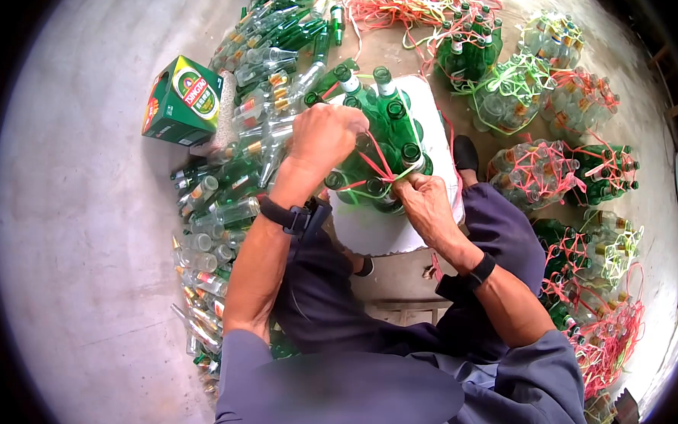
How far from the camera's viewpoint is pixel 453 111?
695 mm

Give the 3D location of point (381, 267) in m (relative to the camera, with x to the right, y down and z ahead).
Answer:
(0.146, 0.192, 0.795)

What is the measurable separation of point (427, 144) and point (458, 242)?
0.341 meters

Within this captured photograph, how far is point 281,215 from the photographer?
0.926ft

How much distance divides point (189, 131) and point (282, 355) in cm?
93.6

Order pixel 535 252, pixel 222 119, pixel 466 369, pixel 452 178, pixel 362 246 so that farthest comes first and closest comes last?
pixel 222 119 > pixel 362 246 > pixel 452 178 > pixel 466 369 > pixel 535 252

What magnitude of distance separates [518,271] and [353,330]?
11.64 inches

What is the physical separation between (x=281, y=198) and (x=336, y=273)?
0.267 m

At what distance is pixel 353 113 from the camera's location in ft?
0.954

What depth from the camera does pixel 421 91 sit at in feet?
1.742

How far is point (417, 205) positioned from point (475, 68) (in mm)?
601

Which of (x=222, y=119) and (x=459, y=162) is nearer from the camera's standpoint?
(x=459, y=162)

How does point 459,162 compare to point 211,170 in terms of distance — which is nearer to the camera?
point 459,162

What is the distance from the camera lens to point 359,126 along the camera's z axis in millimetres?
335

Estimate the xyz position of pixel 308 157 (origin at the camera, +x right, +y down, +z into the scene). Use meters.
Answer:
(-0.037, -0.065, 0.276)

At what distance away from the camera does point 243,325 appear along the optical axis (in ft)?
0.871

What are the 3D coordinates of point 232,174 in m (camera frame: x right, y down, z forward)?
(-0.408, -0.142, 0.833)

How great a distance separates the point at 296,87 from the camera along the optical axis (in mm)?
852

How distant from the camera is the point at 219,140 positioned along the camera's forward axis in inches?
34.54

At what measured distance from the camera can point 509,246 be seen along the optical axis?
0.926 feet

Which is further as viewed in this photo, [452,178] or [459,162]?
[459,162]

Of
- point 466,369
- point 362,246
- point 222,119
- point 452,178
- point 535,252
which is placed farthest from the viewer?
point 222,119

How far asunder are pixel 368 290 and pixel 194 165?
932mm
